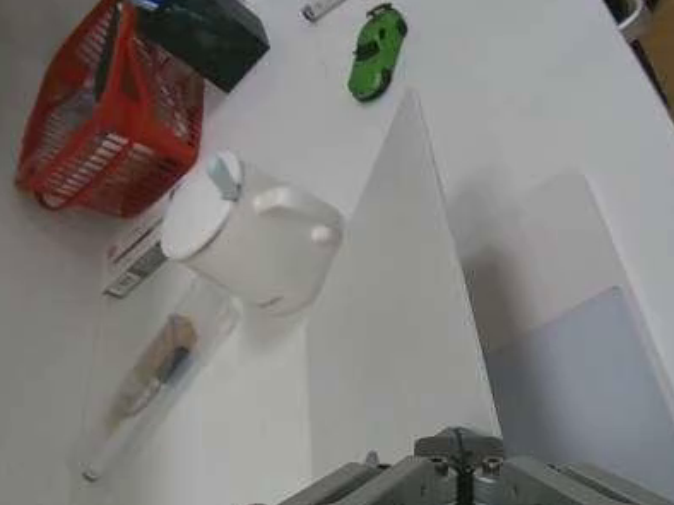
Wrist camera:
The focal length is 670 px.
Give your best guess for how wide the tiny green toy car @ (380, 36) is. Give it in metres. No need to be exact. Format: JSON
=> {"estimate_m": 0.04}
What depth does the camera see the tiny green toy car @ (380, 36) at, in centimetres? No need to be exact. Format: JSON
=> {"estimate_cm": 54}
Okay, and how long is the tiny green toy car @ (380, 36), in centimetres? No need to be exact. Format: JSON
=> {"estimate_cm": 8}
